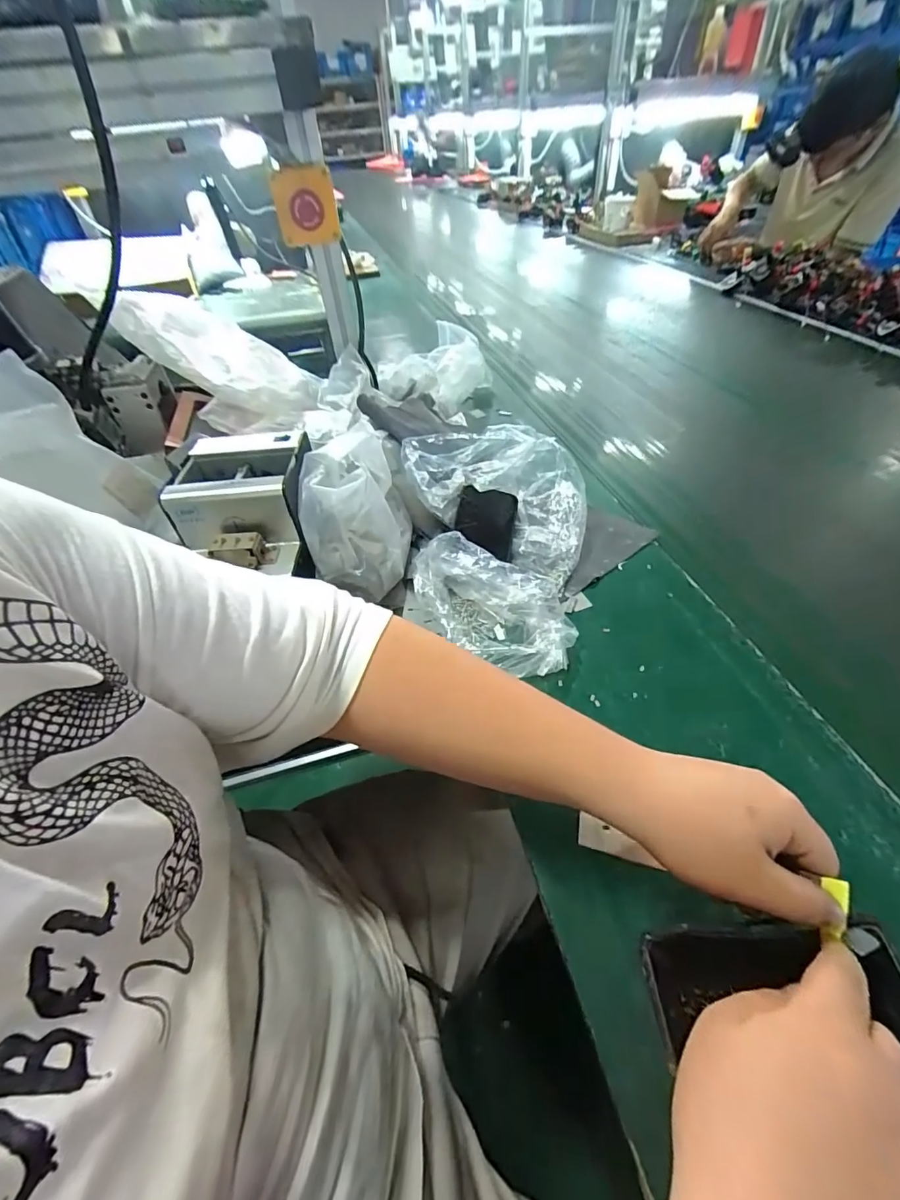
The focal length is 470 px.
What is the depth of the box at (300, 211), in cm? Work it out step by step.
Opposite edges: (296, 165), (314, 247)
Actual size ~ 10.4 cm
Size in pixels = sqrt((314 - 296)**2 + (247 - 165)**2) = 84 px
Distance = focal length * actual size / size in pixels = 470 * 10.4 / 84 = 58.2 cm
